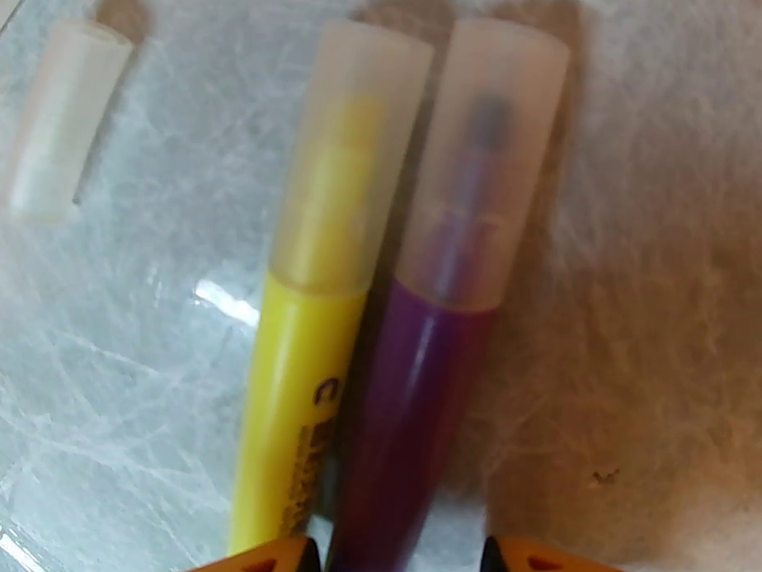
<question>Hey, is the purple pen near column 421, row 374 within 80 mm of your fingertips right now?</question>
<answer>Yes.</answer>
